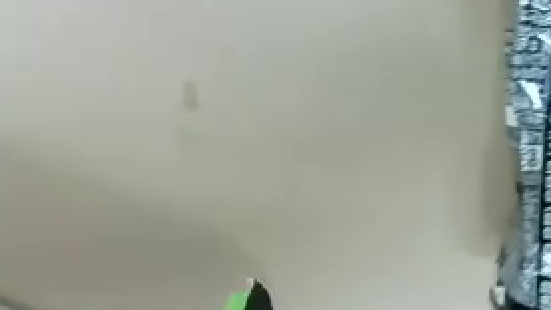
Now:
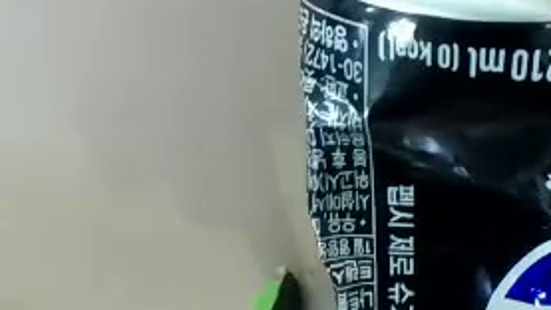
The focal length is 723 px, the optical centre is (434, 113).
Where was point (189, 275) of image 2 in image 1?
[374, 171]
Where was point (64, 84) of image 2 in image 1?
[309, 22]
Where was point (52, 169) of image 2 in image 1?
[284, 85]
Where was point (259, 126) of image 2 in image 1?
[446, 60]
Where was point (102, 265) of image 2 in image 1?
[305, 163]
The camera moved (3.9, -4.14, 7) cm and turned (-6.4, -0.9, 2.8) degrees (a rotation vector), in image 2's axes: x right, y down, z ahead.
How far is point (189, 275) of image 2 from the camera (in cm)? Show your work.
Same point in image 1: (374, 171)
Lens distortion: too large to triangulate
Depth ≈ 15.0 cm
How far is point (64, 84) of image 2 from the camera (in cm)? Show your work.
Same point in image 1: (309, 22)
Lens distortion: too large to triangulate
Depth ≈ 13.1 cm
